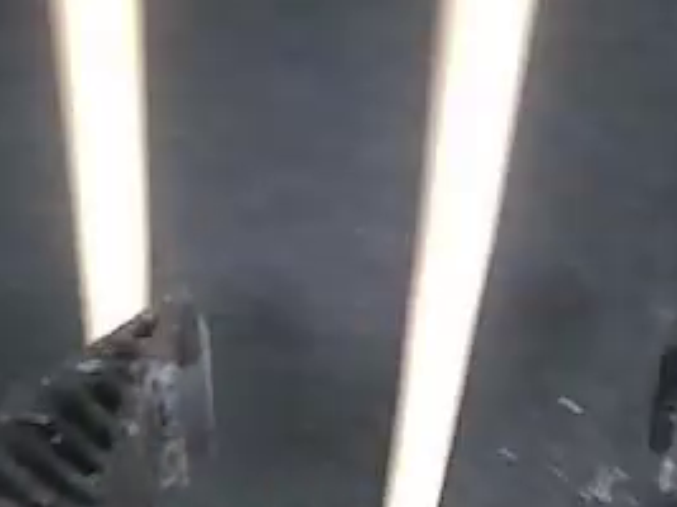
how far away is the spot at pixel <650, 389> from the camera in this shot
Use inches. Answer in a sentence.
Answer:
Relative to the camera, the spot at pixel <650, 389> sits at a depth of 6.0 in.
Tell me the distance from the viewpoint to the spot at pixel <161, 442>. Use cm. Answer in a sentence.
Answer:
In this image, the depth of the spot at pixel <161, 442> is roughly 11.9 cm.
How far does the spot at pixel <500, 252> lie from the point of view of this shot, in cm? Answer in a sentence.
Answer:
From the viewpoint of this photo, the spot at pixel <500, 252> is 14.2 cm away.
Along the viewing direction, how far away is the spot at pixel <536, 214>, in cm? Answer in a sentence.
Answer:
Looking through the camera, the spot at pixel <536, 214> is about 13.8 cm away.
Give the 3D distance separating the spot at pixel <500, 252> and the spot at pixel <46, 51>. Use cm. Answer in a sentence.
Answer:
The actual distance between the spot at pixel <500, 252> and the spot at pixel <46, 51> is close to 6.0 cm.
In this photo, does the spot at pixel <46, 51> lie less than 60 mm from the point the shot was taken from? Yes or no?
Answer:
no
